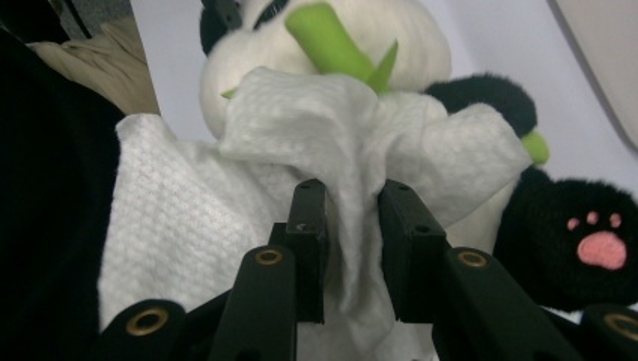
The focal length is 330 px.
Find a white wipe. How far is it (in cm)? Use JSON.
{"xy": [226, 203], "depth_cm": 11.1}
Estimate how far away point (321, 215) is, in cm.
8.0
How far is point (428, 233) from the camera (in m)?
0.071
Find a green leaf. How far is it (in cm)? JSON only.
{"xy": [331, 38], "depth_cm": 11.9}
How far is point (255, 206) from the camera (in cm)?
11.2
